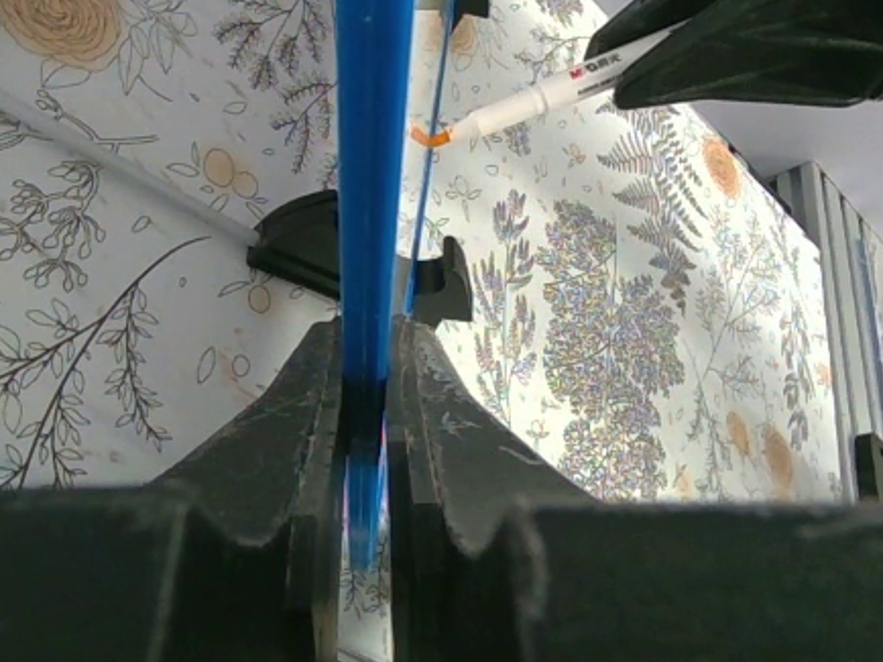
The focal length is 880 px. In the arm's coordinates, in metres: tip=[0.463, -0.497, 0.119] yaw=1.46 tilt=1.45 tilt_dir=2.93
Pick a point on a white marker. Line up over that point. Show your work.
White marker: at (591, 78)
Spot straight below the gripper: (118, 467)
Gap right in the picture ≈ 0.077 m
Gap up in the picture ≈ 0.104 m
Picture right, in the arm's axes = (cos(yaw), sin(yaw)) = (cos(1.46), sin(1.46)) = (0.111, 0.994)
Picture up, in the arm's axes = (-sin(yaw), cos(yaw)) = (-0.994, 0.111)
Move = gap right * picture right + gap up * picture up = 0.077 * (0.111, 0.994) + 0.104 * (-0.994, 0.111) = (-0.095, 0.088) m
New position = tip + move = (0.463, -0.497) + (-0.095, 0.088) = (0.368, -0.409) m
Length of the move = sqrt((-0.095)^2 + 0.088^2) = 0.129 m
Lined up before the move (within 0.02 m)? 0.129 >= 0.02, so no
